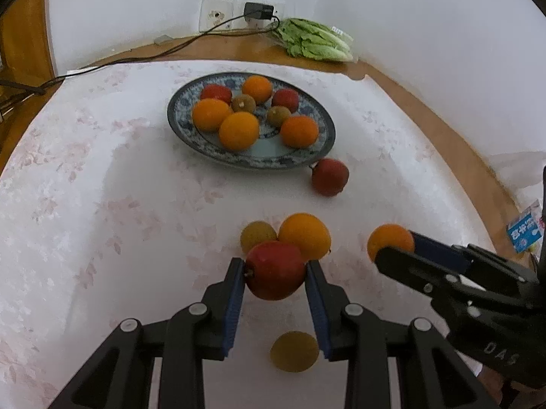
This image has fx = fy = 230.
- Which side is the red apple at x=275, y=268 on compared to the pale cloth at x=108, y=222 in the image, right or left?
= right
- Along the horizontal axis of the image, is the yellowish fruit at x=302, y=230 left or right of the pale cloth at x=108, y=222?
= right
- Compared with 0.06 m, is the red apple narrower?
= yes
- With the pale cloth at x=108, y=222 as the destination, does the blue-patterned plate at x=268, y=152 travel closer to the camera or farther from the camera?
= closer
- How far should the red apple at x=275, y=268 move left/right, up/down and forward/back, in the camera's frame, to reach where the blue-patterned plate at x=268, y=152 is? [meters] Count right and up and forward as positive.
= [0.00, 0.08, 0.10]
